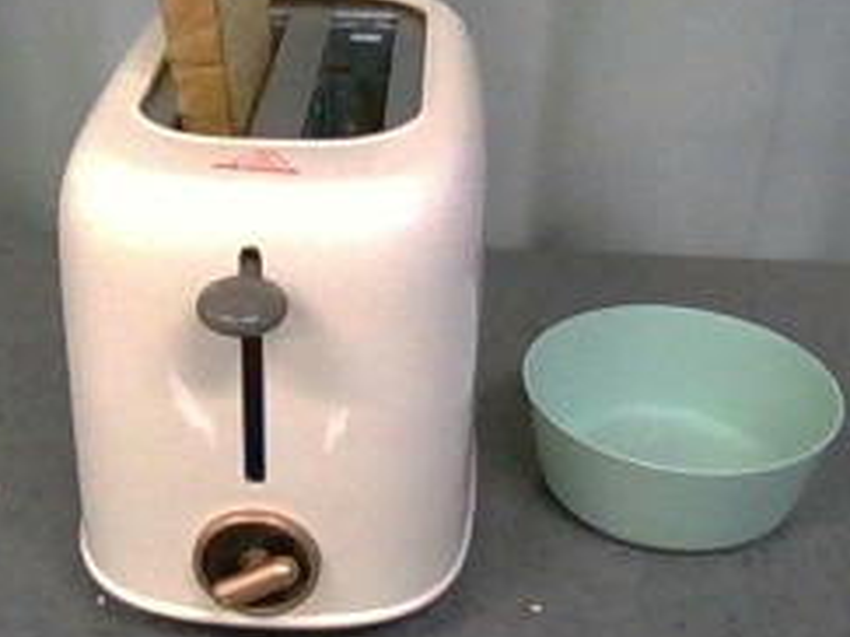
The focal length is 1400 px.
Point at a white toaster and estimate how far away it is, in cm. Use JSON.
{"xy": [267, 285], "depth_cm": 37.5}
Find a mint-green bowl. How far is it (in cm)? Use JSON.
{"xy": [687, 425], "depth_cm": 57.8}
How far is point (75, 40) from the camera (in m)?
0.69
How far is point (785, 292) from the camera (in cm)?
70.8
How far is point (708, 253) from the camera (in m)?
0.74
